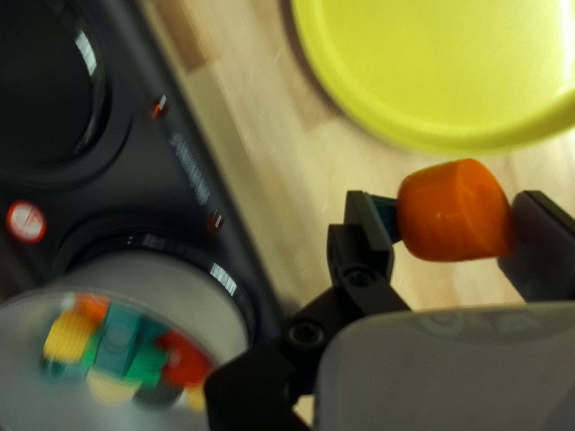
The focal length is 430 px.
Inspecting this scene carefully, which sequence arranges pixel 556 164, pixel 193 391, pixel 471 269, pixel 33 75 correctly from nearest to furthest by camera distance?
pixel 33 75 < pixel 193 391 < pixel 556 164 < pixel 471 269

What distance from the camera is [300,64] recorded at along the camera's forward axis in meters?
0.329

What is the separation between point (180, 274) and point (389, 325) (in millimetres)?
234

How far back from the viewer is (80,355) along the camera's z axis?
0.297 metres

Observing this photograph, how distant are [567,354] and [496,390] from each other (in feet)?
0.051

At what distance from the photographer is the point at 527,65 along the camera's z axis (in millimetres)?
312

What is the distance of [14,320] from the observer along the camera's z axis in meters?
0.281

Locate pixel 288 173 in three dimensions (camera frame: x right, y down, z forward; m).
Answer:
(0.001, -0.036, 0.364)

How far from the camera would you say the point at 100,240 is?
0.336m

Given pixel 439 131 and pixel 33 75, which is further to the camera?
pixel 439 131

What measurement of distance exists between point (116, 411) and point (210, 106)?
0.875 feet

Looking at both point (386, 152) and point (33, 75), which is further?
point (386, 152)

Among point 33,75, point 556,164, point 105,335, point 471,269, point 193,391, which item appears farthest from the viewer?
point 471,269

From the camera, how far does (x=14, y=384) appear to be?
11.82 inches

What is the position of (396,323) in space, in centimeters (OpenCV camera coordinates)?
(2.0, 2.0, 7.8)

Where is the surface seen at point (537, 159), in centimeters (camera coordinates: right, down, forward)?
(19.4, -4.4, 33.9)

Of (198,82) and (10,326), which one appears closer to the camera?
(10,326)

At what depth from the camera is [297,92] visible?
337mm

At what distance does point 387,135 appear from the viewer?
321 mm

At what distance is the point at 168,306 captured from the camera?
0.809 ft

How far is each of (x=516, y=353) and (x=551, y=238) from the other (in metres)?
0.074

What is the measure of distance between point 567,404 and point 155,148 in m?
0.286

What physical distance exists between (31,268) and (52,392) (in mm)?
108
